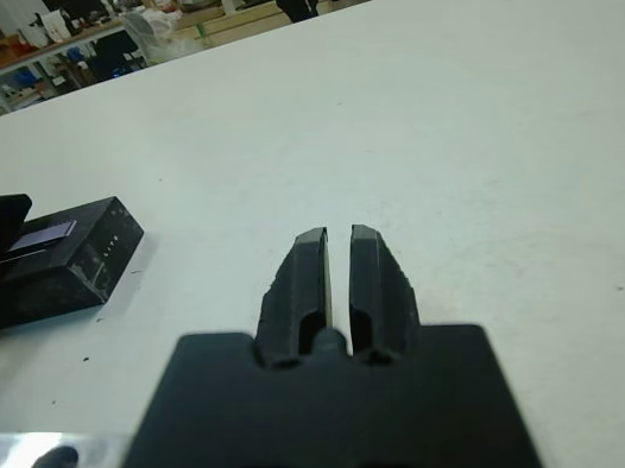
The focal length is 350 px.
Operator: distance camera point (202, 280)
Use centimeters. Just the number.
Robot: 16.3
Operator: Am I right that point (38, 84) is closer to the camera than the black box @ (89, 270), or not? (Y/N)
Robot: N
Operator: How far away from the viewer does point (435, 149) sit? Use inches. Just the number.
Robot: 7.5
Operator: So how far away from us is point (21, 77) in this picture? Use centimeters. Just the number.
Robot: 449.7
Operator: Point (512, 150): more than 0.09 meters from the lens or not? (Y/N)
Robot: Y
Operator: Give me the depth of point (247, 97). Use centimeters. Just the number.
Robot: 36.0
